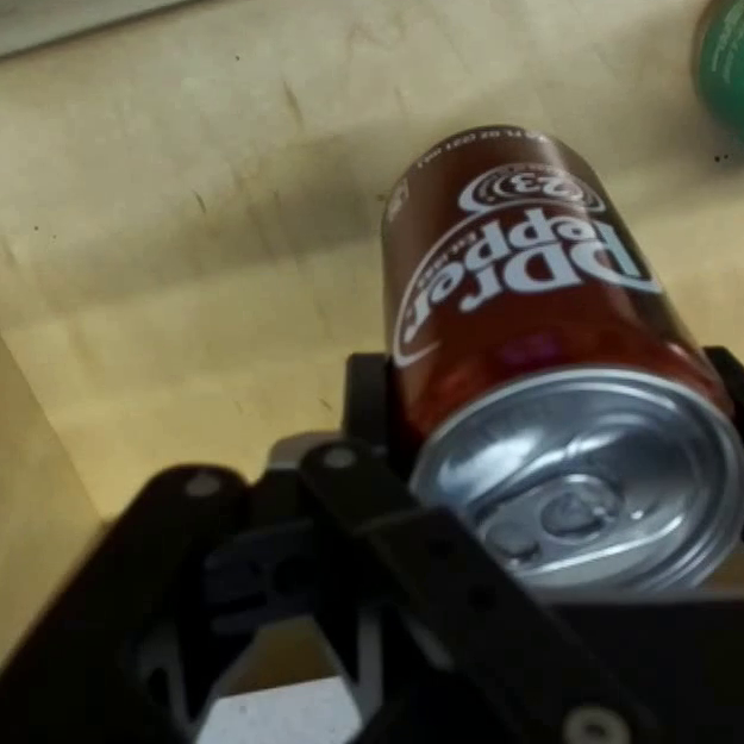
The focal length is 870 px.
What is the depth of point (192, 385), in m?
0.32
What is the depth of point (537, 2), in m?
0.25
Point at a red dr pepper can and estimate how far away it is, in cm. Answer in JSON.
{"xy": [558, 385], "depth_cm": 13.2}
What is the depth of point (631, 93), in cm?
26.3
